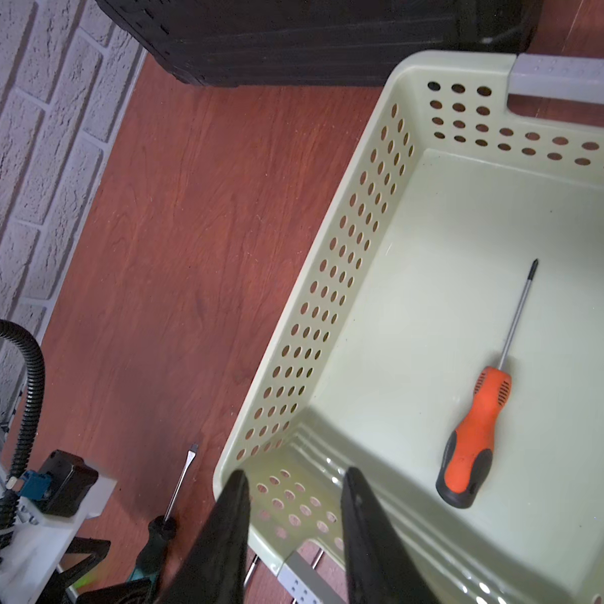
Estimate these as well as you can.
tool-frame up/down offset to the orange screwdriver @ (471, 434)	3.0 inches down
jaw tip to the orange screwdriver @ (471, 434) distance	6.2 inches
